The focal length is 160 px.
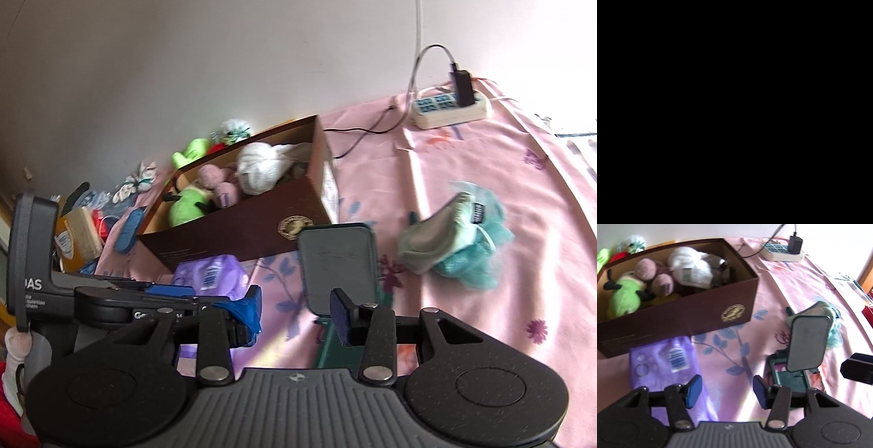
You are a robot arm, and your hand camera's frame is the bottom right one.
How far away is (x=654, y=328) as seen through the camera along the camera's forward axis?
0.763 ft

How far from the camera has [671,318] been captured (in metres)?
0.23

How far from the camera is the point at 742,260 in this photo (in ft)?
0.93

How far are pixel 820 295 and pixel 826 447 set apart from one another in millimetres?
475

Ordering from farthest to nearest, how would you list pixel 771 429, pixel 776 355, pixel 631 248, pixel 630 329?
pixel 631 248 → pixel 776 355 → pixel 630 329 → pixel 771 429

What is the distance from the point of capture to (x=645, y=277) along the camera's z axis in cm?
24.4

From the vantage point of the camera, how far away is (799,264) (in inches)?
20.55

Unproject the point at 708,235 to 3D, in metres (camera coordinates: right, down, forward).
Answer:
(-0.110, -0.429, 0.570)

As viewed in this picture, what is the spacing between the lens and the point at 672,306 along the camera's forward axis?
8.44 inches

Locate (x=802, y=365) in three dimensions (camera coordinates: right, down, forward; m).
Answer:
(0.098, 0.043, 0.215)

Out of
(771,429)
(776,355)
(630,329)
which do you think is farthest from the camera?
(776,355)

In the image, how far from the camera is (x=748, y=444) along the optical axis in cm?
4.6

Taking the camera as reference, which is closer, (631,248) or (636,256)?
(636,256)

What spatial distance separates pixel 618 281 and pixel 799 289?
0.46 meters

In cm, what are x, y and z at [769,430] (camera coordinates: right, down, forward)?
(1.4, 3.8, 5.5)

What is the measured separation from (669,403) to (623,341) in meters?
0.21

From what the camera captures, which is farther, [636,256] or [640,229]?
[640,229]

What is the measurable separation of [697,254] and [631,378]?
265 millimetres

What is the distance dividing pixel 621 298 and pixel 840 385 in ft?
1.43

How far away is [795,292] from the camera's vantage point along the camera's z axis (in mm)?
414

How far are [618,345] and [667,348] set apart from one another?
0.362 feet

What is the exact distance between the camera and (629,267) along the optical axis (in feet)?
0.99

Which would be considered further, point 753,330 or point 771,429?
point 753,330
